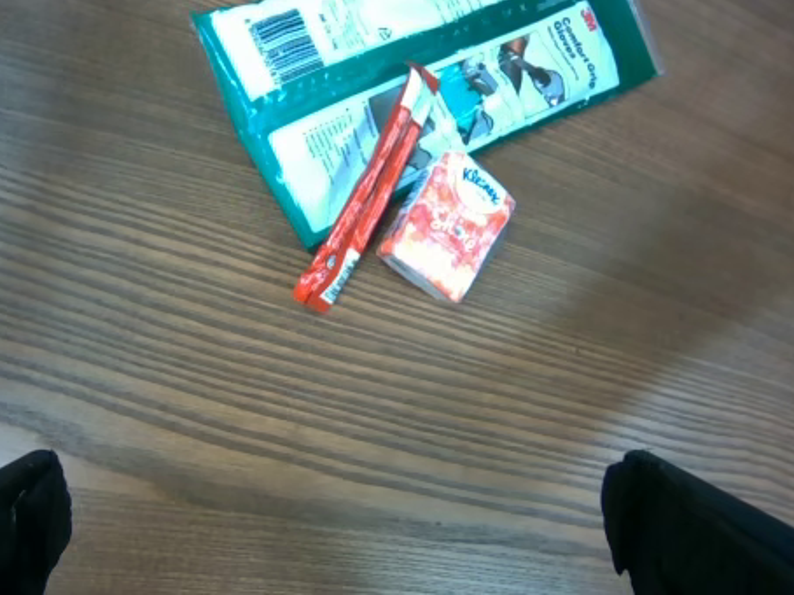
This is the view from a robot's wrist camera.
Nearest to the fingers out of the barcode @ <285, 46> and the green packet?
The barcode.
